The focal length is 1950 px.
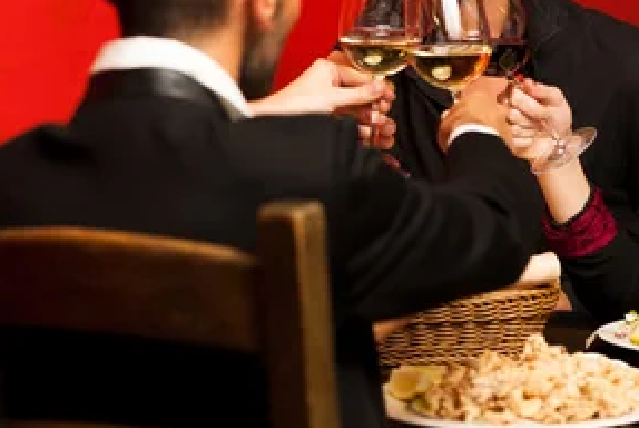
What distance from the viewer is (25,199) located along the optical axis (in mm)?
1764

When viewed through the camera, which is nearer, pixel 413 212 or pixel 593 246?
pixel 413 212

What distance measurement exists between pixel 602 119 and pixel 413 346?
4.16 ft

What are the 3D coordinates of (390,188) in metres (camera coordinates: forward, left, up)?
(1.73, -0.06, 0.02)

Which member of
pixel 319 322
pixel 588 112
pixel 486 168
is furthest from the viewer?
pixel 588 112

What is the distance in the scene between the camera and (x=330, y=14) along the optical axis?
14.1 feet

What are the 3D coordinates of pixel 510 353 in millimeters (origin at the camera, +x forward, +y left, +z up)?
(2145, -211, -153)

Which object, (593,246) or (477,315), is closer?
(477,315)

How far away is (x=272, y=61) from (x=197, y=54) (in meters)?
0.11

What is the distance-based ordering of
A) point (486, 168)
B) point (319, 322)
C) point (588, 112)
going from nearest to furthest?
point (319, 322), point (486, 168), point (588, 112)

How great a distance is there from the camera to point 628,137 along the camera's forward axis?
3294mm

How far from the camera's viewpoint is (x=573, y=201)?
2644 millimetres

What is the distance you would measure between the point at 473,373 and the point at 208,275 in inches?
21.0

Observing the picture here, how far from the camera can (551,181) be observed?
8.58ft

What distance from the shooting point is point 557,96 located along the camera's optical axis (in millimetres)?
2403

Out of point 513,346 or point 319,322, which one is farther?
point 513,346

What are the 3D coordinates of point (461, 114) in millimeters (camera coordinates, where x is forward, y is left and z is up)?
(2088, -153, 106)

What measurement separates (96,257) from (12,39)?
6.99 feet

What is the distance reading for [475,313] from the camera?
210 centimetres

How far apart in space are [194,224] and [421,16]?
565 mm

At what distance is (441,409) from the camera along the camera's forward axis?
77.8 inches

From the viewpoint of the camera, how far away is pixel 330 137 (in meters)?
1.70

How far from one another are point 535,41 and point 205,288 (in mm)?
1860
